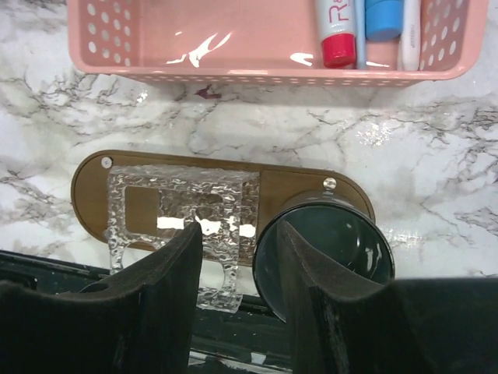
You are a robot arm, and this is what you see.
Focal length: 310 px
Question: Side of the pink basket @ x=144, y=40 with respect to the end effector: left or right?
A: right B: left
Answer: B

Question: How far would the fingers have to move in a straight line to touch the dark cup?
A: 13.9 cm B: 7.4 cm
Answer: A

Question: What is the lateral distance, with direction, from the gripper tips to the brown wooden tray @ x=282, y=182?
A: 3.5 cm right B: 3.5 cm left
Answer: A

Question: What's the approach distance from the fingertips to the brown wooden tray?
A: 6.4 cm B: 16.9 cm C: 27.4 cm D: 10.4 cm
Answer: D

Question: How far forward must the end effector still travel before its fingertips come level with the pink basket?
A: 12.4 cm B: 23.7 cm
Answer: B

